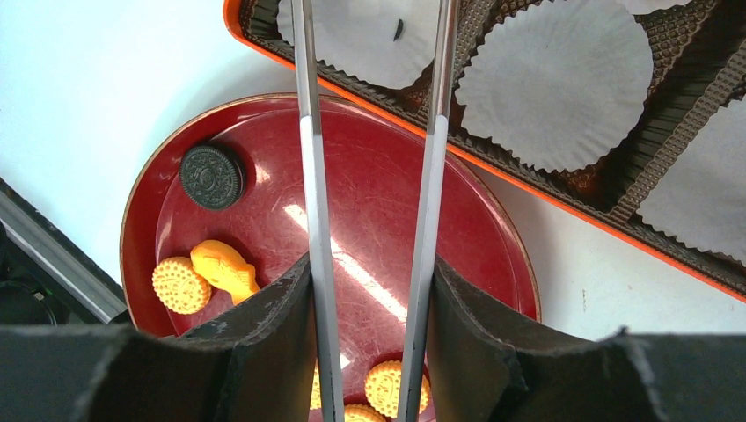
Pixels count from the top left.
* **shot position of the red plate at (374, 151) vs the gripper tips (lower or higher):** higher
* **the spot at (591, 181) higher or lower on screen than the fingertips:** higher
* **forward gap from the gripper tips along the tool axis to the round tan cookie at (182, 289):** 5.6 cm
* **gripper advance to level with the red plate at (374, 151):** 9.7 cm
